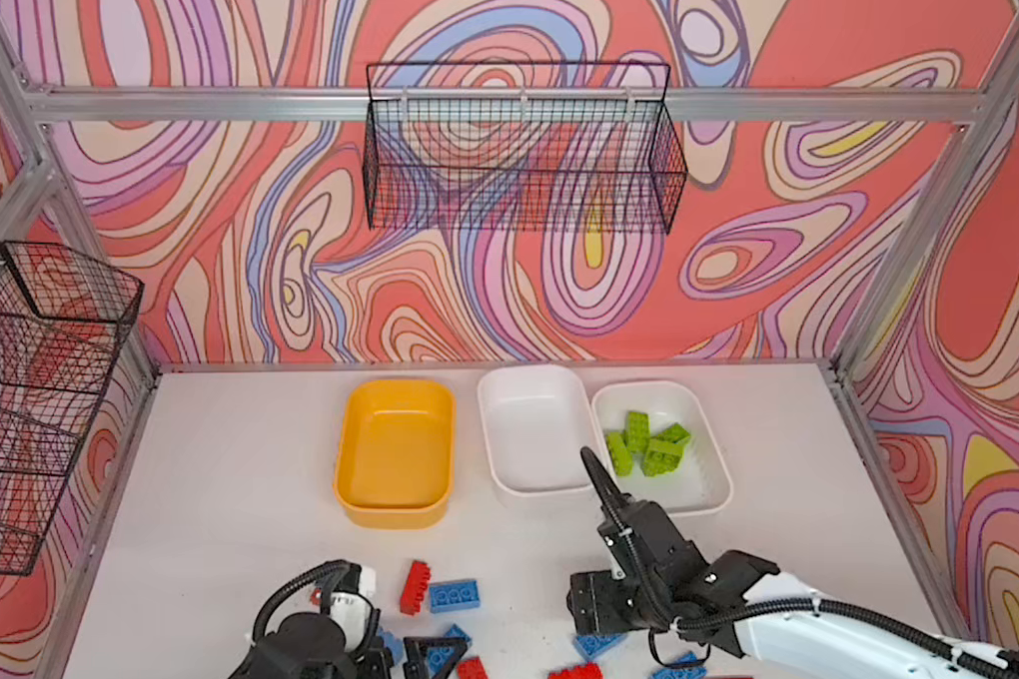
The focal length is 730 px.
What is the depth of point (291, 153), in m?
1.01
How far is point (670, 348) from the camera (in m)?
1.27
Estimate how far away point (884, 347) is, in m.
1.19
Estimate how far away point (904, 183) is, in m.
1.05
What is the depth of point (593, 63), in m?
0.93
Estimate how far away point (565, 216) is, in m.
1.10
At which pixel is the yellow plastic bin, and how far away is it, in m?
(396, 466), 1.095 m
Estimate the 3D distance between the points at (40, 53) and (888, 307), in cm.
125.5
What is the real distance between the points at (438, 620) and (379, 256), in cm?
55.8
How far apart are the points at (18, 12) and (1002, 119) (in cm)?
121.2
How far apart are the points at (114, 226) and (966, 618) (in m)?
1.32
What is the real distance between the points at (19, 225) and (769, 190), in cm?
99.2
